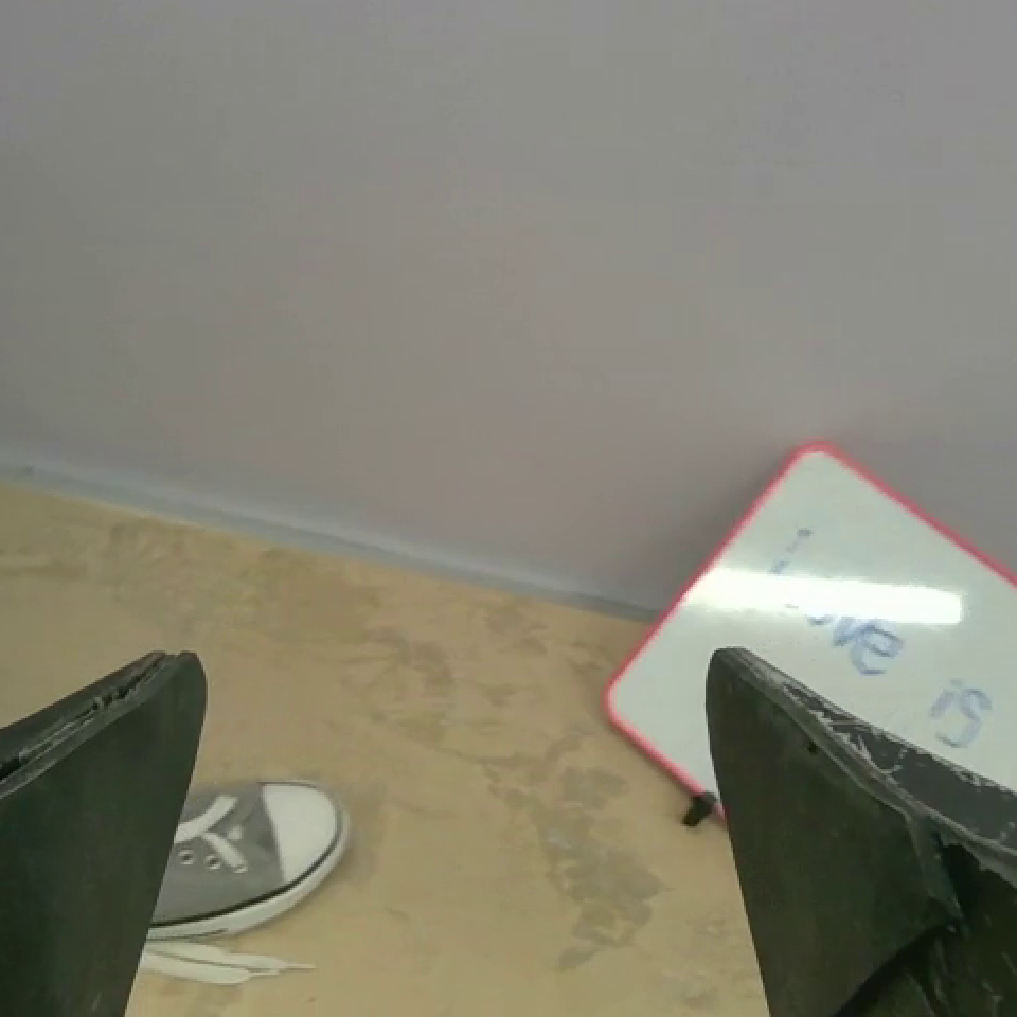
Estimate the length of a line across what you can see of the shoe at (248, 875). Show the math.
Real span ≈ 8.7 cm
Endpoints: (245, 785), (250, 927)
Span in pixels = √((250 - 245)² + (927 - 785)²) = 142 px
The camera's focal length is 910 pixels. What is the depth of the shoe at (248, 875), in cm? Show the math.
Distance from the camera = focal length · real span / span in pixels = 910 · 8.7 / 142 = 55.8 cm
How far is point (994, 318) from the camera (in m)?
0.695
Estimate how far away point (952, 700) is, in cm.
72.4
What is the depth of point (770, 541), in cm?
77.5
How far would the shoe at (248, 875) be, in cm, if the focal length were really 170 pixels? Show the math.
Distance from the camera = focal length · real span / span in pixels = 170 · 8.7 / 142 = 10.4 cm
